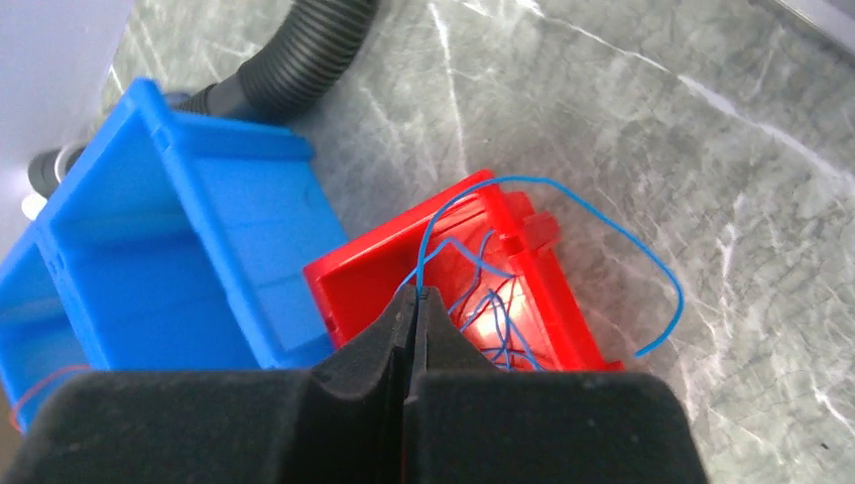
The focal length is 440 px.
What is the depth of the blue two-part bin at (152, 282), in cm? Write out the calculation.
Actual size ~ 22.8 cm
Opposite edges: (12, 250), (329, 209)
Size in the image = sqrt((329 - 12)**2 + (250 - 209)**2) = 320 px
Depth = focal length * actual size / size in the image = 440 * 22.8 / 320 = 31.4 cm
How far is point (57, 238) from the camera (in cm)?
28.5
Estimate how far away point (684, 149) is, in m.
0.220
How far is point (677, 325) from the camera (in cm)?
23.1
